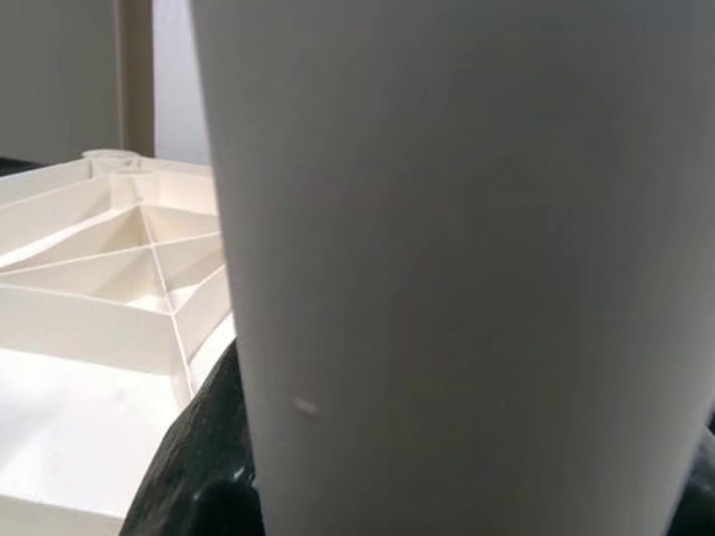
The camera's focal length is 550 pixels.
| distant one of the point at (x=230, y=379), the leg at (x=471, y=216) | point at (x=230, y=379) |
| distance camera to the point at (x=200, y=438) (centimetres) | 6.1 |
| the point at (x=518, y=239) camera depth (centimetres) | 4.5 |
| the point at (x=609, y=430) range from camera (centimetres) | 5.4 |
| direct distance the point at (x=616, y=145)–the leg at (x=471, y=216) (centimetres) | 1.3 |
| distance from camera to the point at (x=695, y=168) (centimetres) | 4.4 |
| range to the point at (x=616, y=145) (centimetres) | 4.2 |
